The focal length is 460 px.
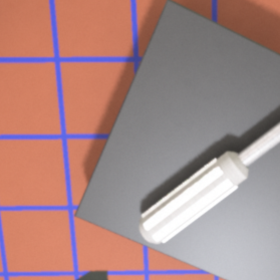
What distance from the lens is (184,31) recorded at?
0.721ft

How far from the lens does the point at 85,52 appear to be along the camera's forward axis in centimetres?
26.3

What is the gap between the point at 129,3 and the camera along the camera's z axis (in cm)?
25.3

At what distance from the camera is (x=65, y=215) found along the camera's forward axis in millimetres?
287

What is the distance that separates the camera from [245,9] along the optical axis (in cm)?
24.4

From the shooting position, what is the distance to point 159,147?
235mm

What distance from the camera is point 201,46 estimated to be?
0.220 m

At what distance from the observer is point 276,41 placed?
24.5cm

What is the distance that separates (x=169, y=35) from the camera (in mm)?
221
